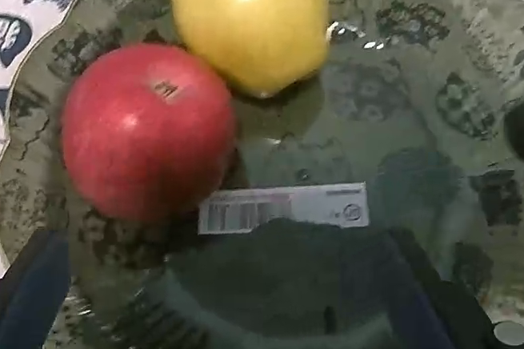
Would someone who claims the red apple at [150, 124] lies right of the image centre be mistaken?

yes

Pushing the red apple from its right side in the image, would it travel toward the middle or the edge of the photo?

the edge

